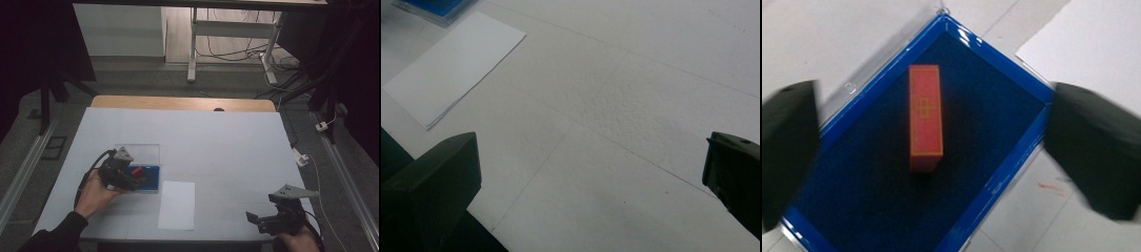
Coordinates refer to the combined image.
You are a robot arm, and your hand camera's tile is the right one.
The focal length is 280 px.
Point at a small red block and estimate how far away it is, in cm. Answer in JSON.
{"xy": [927, 116], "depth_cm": 9.6}
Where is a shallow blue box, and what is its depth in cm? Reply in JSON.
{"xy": [1000, 89], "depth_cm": 14.2}
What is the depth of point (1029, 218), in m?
0.137
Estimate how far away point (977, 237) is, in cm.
13.4
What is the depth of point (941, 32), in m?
0.151
